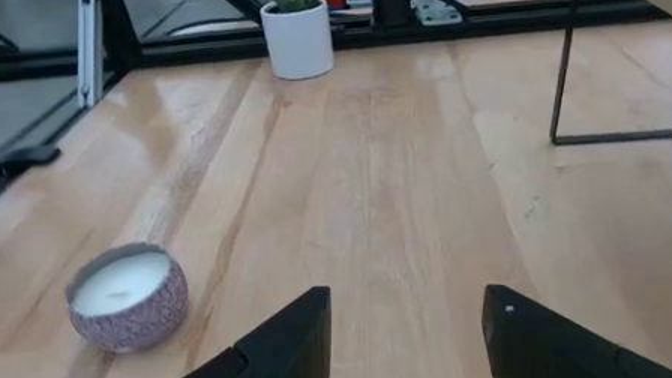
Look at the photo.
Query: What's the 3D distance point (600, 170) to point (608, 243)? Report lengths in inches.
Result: 3.3 inches
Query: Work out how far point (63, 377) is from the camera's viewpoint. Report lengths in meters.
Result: 0.260 meters
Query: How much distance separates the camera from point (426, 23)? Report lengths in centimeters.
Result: 61.6 centimeters
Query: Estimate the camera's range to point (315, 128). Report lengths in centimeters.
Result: 46.4 centimeters
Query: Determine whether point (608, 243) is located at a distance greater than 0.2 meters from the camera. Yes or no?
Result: yes
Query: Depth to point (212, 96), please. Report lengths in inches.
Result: 22.0 inches
